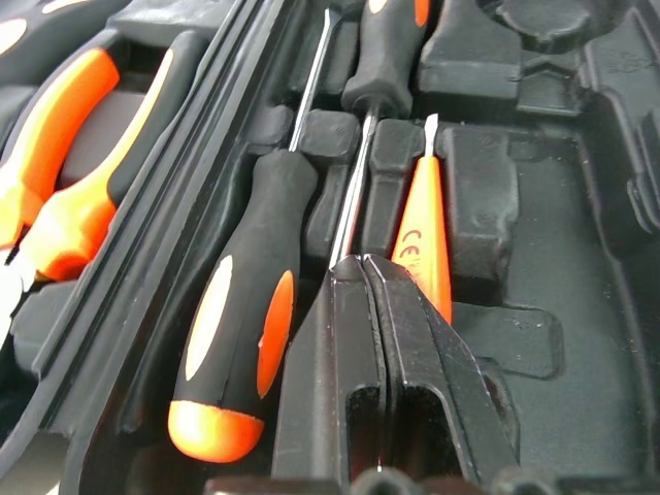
(1) From the camera's view, to reach the handle, which way must the black tool case located at 532,397 travel horizontally?
Solution: left
(2) Does the handle come in narrower than 0.01 m?
Solution: No.
